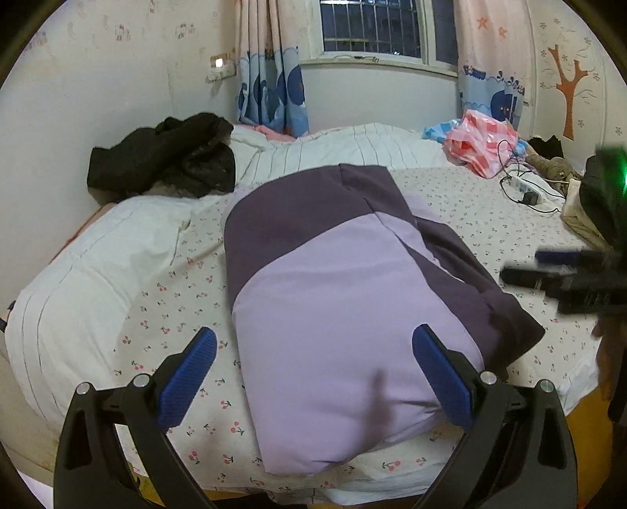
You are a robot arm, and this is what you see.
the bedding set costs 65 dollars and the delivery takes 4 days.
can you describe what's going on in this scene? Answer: a folded purple two-tone cloth is lying on a bed with a flowery sheet, with gripper jaws in front of it. behind it there's white striped bedding, a dark bundle of fabric, a pink checked bag and some cables. a window with patterned curtains is at the back, and there's a tree picture on the right.
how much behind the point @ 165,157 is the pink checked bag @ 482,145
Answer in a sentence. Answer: With the point @ 165,157 set to zero depth, the pink checked bag @ 482,145 sits at 168 mm.
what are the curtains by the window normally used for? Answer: they're used to block out light and give the room some privacy.
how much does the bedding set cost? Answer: the bedding set costs 65 dollars.
